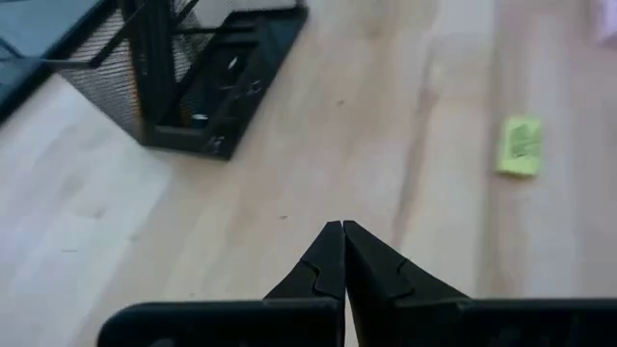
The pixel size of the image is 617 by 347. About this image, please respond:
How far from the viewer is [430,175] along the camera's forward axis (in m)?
0.20

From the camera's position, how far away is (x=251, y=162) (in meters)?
0.24

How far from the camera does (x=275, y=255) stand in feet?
0.64

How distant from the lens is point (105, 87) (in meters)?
0.23

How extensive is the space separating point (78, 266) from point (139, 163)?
3.68 inches

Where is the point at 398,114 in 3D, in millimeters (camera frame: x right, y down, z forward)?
(65, -47, 230)

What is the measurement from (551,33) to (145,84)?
1.020 feet

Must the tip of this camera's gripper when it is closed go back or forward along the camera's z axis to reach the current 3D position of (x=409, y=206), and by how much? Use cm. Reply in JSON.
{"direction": "forward", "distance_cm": 8.0}

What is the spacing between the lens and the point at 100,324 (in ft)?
0.66

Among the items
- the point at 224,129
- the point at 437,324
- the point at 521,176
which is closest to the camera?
the point at 437,324

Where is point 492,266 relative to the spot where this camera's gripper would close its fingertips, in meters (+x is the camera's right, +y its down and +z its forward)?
(0.084, 0.027, 0.051)

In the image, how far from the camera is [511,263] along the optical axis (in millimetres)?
159

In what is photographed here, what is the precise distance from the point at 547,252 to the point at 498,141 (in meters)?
0.07

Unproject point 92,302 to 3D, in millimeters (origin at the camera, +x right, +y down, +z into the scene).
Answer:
(-150, 86, 212)

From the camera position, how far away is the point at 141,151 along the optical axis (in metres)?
0.28

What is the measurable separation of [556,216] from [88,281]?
30.1cm

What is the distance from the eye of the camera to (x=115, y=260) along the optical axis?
0.739 feet

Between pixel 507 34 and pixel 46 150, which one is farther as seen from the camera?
pixel 46 150

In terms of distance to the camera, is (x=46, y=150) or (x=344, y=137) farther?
(x=46, y=150)

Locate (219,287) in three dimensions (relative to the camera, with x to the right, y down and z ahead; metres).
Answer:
(-0.057, 0.069, 0.194)

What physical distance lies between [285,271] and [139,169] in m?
0.17

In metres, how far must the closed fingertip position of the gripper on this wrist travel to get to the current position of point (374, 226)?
0.09

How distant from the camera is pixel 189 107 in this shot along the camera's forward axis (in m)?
0.26

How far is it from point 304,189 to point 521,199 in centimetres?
13.0

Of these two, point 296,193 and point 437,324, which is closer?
point 437,324

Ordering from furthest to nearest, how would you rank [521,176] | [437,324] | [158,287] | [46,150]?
[46,150]
[158,287]
[521,176]
[437,324]

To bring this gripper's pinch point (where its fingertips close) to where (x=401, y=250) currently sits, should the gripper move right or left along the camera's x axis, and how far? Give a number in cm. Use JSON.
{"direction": "right", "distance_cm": 4.1}
